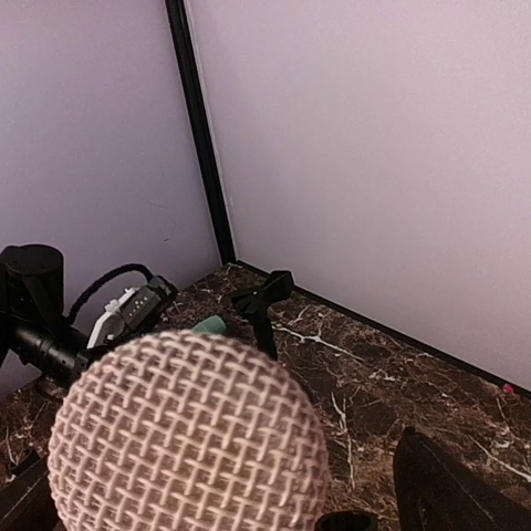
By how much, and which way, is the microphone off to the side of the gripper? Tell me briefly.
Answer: Close to 0.5 inches left.
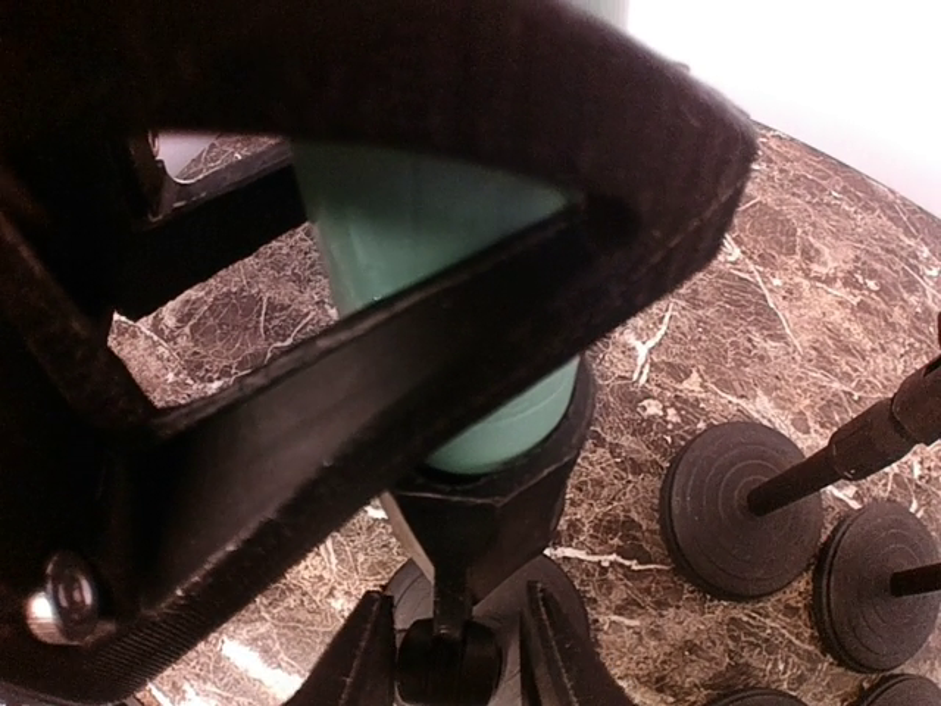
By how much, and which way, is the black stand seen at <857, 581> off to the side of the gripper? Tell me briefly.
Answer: Close to 9.4 inches right.
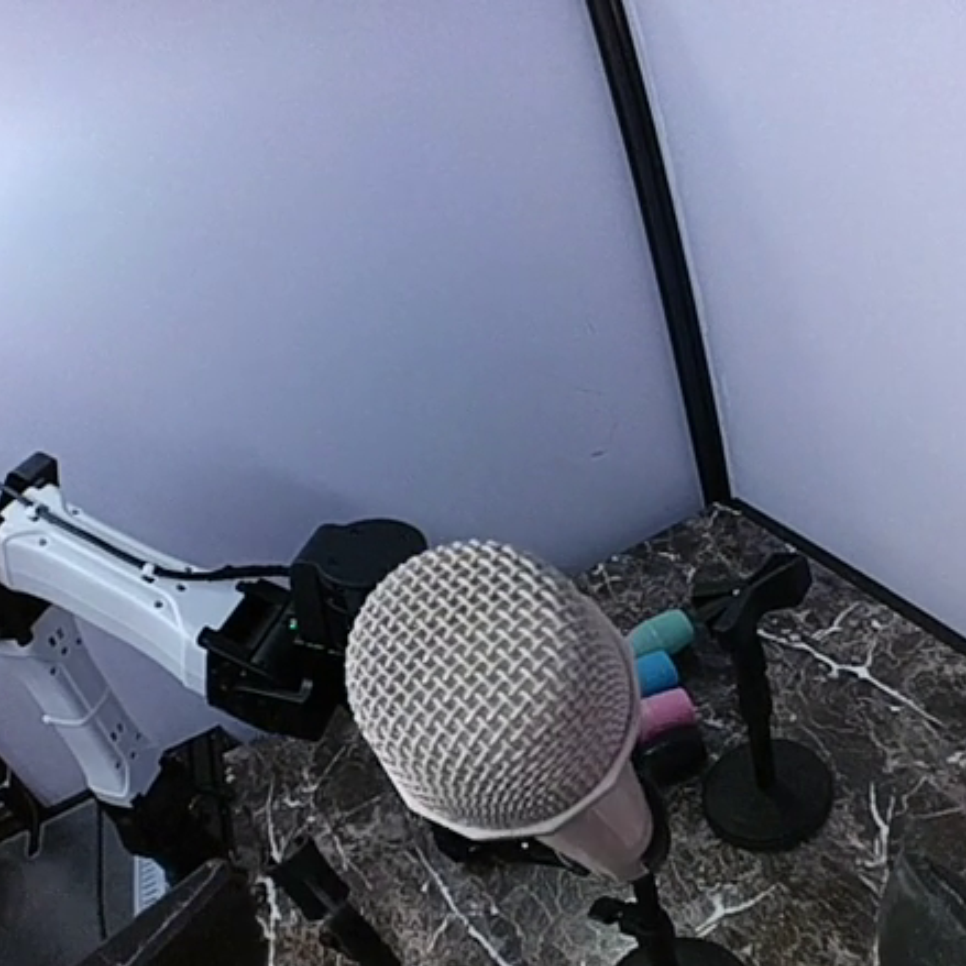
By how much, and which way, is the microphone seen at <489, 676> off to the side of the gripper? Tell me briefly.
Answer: Close to 0.5 inches left.
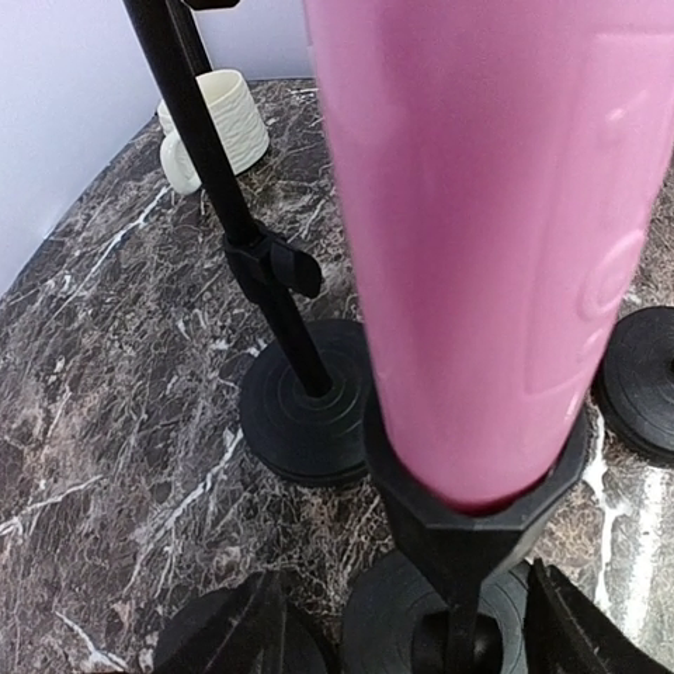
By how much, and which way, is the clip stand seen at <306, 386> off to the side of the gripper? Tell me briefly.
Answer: Close to 2.1 inches left.
